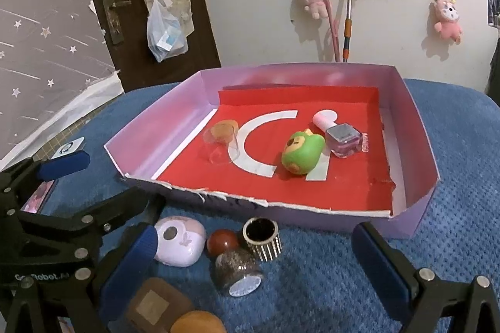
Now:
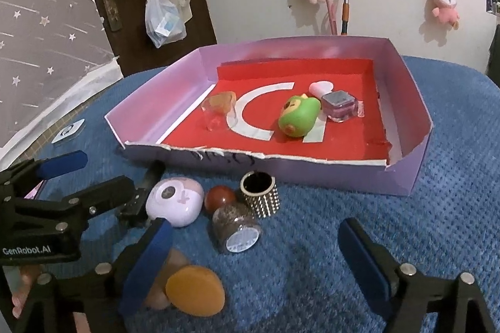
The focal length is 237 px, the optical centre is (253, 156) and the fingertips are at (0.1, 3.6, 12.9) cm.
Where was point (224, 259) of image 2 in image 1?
[226, 302]
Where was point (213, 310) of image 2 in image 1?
out of view
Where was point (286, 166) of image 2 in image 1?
[288, 214]
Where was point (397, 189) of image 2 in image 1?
[399, 235]
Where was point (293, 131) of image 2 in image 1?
[296, 169]
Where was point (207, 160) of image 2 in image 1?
[209, 201]
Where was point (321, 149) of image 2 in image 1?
[324, 189]
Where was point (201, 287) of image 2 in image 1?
[204, 330]
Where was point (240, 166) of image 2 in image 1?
[242, 209]
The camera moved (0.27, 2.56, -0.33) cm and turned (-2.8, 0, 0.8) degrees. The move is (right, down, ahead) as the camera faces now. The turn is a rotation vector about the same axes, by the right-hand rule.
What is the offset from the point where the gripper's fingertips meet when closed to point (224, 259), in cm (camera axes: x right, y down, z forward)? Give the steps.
Match in image 1: (226, 302)
Lens distortion: too large to triangulate
Estimated depth ≈ 15.7 cm
Right of the camera ≈ -2.1 cm
Down from the camera ≈ 7.3 cm
From the fingertips = (right, down, depth) - fingertips = (-2.1, 7.3, 15.7) - (0.1, 3.6, 12.9) = (-2.2, 3.7, 2.8) cm
Between the fingers? no
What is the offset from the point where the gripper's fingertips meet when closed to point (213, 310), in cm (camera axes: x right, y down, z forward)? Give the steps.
Match in image 1: out of view, so can't triangulate
Estimated depth ≈ 12.1 cm
Right of the camera ≈ -2.5 cm
Down from the camera ≈ 9.4 cm
From the fingertips = (right, down, depth) - fingertips = (-2.5, 9.4, 12.1) - (0.1, 3.6, 12.9) = (-2.6, 5.8, -0.8) cm
Between the fingers? no
